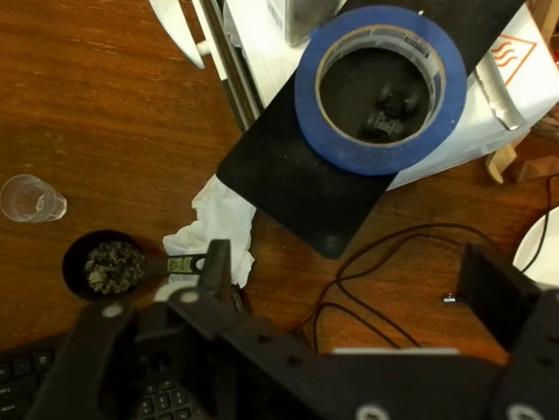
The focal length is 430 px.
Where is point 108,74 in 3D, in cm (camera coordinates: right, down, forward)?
(-21.9, -17.2, 54.0)

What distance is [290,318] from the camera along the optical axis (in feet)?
1.621

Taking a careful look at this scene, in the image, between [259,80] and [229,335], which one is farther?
[259,80]

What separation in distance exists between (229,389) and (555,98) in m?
0.338

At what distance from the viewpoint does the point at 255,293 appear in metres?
0.498

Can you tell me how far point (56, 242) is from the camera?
19.92 inches

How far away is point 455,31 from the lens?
0.298m

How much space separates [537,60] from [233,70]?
0.228 meters

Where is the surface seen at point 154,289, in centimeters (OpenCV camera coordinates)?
(-14.7, 9.3, 49.4)

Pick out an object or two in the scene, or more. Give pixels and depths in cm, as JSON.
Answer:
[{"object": "tape", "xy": [370, 160], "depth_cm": 26.7}, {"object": "tray", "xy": [306, 193], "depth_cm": 28.4}]

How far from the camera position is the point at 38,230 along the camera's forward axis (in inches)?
19.99

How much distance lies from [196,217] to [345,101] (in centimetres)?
27.1

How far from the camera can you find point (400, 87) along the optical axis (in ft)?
0.978

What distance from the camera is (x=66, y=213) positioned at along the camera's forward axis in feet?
1.678

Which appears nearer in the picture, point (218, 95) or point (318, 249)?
point (318, 249)

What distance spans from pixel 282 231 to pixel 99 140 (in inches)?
9.98

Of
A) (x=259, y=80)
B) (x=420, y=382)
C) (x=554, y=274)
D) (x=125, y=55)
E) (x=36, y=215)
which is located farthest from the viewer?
(x=125, y=55)

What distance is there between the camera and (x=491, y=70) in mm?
312
